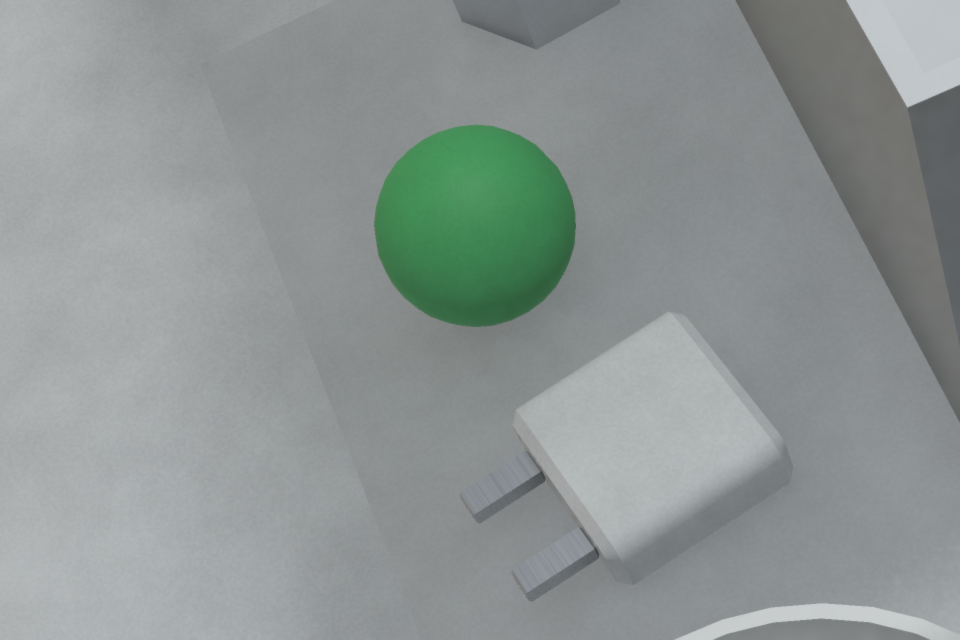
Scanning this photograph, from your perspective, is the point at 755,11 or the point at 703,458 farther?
the point at 755,11

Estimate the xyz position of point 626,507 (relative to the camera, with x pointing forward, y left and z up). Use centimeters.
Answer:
(48.0, -2.9, -3.7)

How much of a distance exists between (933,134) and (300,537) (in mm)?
184

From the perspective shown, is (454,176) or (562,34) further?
(562,34)

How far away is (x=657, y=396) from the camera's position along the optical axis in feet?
1.614

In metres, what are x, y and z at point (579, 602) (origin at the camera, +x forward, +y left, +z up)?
(0.492, -0.020, -0.056)

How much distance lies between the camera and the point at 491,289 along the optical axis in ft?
1.662

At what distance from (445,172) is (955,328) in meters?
0.118

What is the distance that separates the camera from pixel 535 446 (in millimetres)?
495

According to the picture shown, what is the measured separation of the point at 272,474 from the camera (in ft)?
1.738

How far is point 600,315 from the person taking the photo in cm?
52.8

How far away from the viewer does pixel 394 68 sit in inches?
22.92

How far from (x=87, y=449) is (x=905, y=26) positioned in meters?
0.204

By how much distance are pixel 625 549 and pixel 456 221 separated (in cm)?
7.6

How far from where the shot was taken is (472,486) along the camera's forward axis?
0.500 meters

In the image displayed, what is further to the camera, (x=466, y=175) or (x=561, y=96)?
(x=561, y=96)

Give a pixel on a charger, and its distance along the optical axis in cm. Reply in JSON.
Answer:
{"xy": [638, 456], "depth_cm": 48.6}

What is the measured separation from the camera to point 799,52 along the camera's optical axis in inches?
19.27
